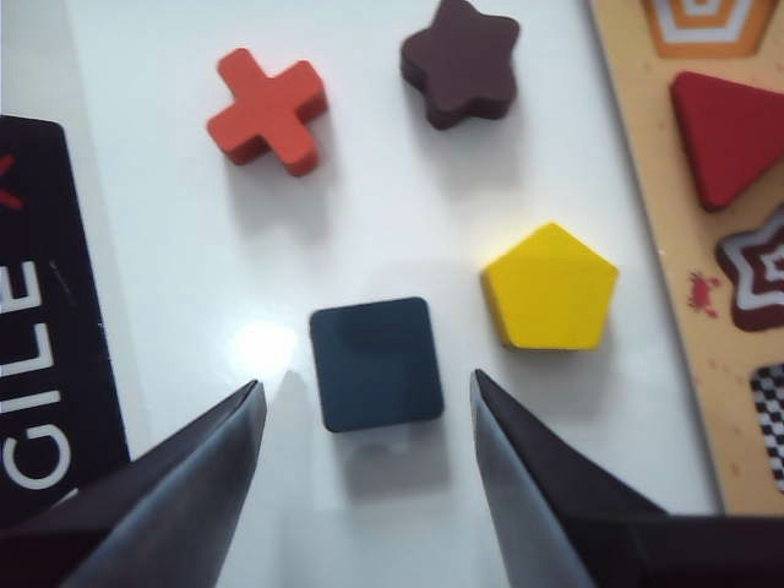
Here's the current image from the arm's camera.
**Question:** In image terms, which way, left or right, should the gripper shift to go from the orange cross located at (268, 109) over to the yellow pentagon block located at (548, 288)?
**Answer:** right

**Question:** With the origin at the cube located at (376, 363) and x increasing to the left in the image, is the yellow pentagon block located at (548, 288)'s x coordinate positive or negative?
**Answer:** negative

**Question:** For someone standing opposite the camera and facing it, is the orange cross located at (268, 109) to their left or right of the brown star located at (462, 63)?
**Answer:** right

